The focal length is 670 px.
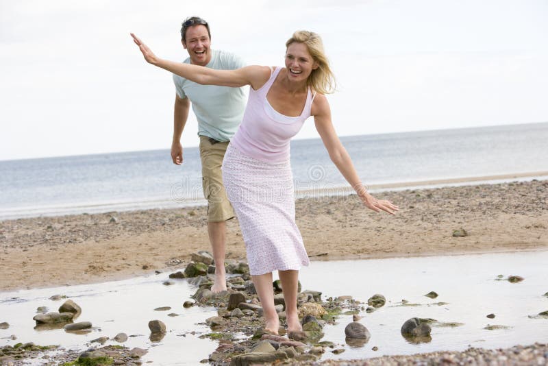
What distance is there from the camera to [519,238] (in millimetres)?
8250

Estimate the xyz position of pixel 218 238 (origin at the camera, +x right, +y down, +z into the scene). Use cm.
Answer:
(-54, 54, 650)

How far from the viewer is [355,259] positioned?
8.02 m

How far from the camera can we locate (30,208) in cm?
2738

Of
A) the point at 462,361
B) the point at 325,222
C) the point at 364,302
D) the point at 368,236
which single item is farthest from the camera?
the point at 325,222

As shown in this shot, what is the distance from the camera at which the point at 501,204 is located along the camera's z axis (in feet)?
36.9

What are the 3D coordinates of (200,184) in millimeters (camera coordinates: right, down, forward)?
(-2951, 69, 26844)

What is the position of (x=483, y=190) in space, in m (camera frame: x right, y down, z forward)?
(4.40, 0.15, 14.09)

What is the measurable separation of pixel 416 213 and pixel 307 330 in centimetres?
661

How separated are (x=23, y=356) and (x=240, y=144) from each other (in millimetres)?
2136

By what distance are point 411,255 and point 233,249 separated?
2.64 metres

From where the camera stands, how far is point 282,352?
4.08 metres

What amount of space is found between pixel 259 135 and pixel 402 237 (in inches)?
188

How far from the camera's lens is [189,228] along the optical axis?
472 inches

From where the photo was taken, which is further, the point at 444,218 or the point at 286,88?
the point at 444,218

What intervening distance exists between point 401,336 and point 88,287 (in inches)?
163

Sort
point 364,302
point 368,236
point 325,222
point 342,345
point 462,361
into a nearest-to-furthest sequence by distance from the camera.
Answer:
point 462,361 → point 342,345 → point 364,302 → point 368,236 → point 325,222

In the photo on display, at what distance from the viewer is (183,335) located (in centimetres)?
508

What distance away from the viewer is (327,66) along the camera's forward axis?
183 inches

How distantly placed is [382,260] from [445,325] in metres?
2.96

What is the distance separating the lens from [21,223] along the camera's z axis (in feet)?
54.4

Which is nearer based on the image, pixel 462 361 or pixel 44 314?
pixel 462 361

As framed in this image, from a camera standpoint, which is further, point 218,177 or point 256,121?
point 218,177
